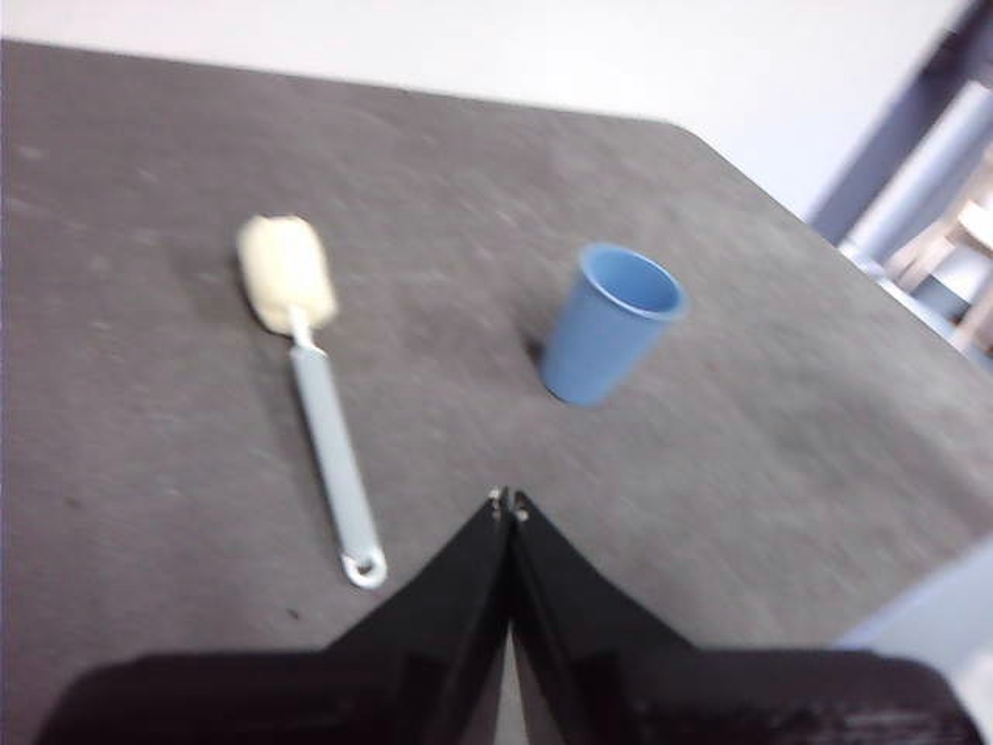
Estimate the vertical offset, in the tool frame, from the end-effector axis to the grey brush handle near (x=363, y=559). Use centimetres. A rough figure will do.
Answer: 15 down
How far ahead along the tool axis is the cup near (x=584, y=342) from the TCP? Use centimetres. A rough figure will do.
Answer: 37
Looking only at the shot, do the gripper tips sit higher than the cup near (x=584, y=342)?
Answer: No
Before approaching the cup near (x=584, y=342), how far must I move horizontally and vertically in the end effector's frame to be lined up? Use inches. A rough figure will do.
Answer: 2 to the right / 3 down
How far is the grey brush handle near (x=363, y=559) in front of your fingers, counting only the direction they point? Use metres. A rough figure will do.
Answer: 0.20
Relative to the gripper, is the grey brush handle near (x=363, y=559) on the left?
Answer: Yes
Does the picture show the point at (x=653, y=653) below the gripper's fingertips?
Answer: Yes
